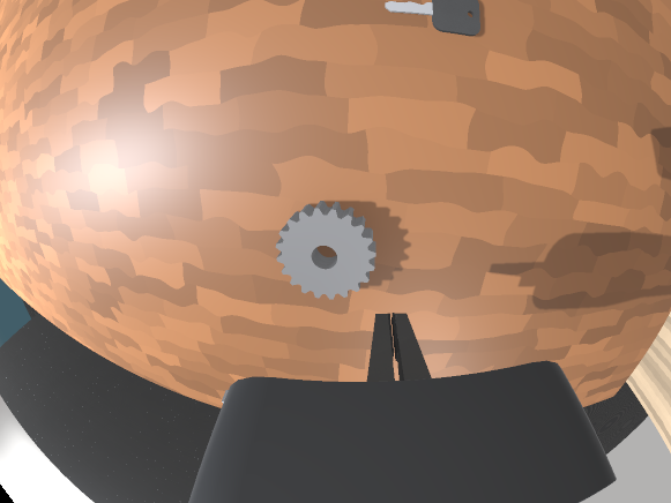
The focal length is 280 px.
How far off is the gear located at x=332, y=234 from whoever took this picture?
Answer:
The gear located at x=332, y=234 sits about 5.9 inches away.
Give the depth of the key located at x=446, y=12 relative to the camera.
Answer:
Estimated at 3.8 inches.
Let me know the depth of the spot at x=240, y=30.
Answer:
The depth is 4.7 inches.
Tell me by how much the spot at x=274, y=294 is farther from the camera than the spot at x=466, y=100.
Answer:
Around 2.8 inches, I think.
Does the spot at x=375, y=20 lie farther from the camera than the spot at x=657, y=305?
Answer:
Nope
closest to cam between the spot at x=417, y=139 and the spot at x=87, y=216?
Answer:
The spot at x=417, y=139 sits closer.
